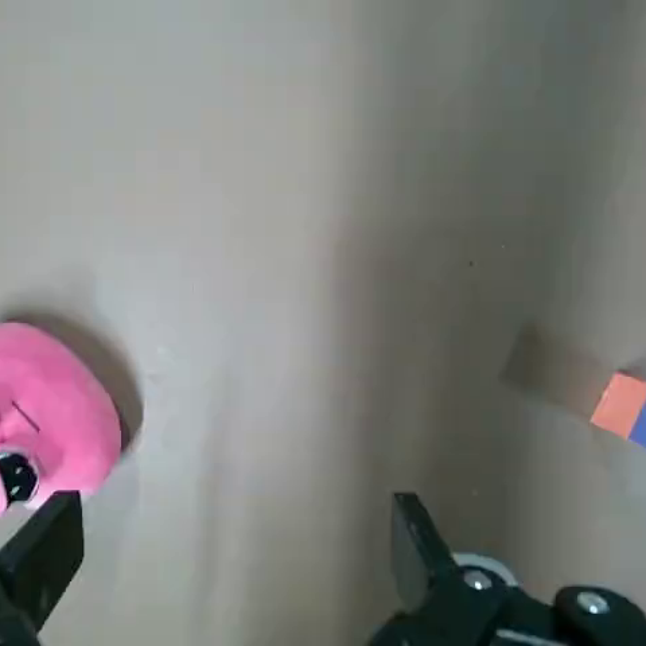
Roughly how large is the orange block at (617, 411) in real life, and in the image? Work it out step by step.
Physical span ≈ 6.1 cm
Endpoints: (608, 430), (634, 378)
Span in pixels = sqrt((634 - 608)^2 + (430 - 378)^2) = 58 px
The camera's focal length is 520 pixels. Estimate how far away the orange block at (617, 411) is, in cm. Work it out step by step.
Distance from the camera = focal length * physical span / span in pixels = 520 * 6.1 / 58 = 54.7 cm
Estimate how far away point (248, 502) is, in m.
0.602
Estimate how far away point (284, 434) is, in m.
0.591
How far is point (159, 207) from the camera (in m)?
0.555
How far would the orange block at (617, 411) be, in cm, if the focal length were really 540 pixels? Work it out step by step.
Distance from the camera = focal length * physical span / span in pixels = 540 * 6.1 / 58 = 56.8 cm
